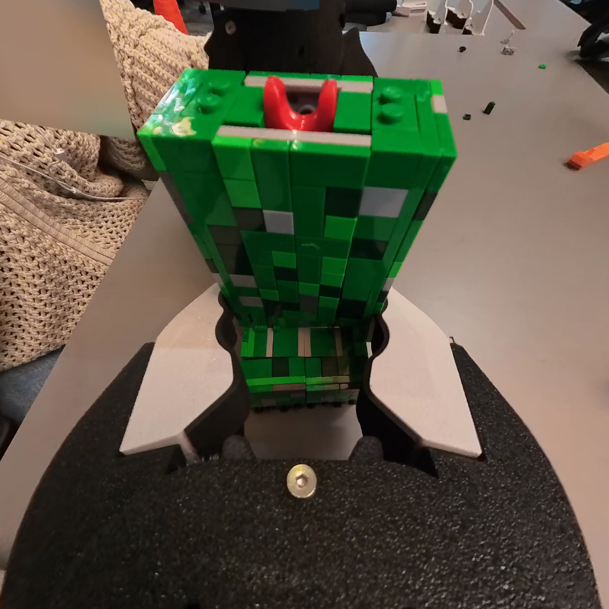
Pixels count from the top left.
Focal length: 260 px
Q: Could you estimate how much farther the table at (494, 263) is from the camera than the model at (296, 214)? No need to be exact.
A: 6 inches.
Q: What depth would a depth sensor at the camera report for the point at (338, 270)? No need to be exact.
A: 3 inches.
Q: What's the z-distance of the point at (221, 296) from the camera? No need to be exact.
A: 4 inches.
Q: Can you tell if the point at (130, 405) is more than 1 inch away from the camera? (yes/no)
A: Yes.
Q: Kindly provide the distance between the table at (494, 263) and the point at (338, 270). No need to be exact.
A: 8 inches.
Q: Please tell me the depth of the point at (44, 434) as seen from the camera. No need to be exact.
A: 6 inches.
